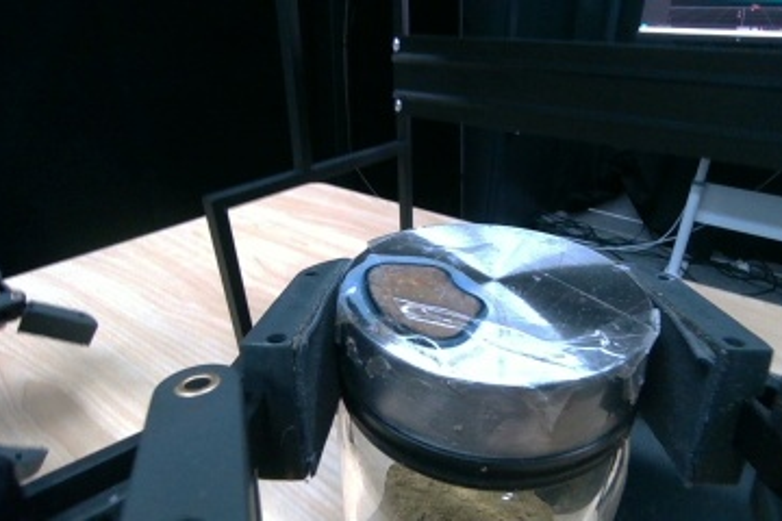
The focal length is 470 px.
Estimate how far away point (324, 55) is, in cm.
137.1
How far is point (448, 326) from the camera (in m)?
0.08
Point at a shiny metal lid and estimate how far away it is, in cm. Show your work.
Position in the image: (500, 324)
Endpoints: (342, 340), (652, 340)
Span in pixels = 652 − 342 = 310 px
True span ≈ 5.1 cm
Depth = focal length × true span ÷ span in pixels = 470 × 5.1 ÷ 310 = 7.7 cm
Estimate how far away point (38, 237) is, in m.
0.93
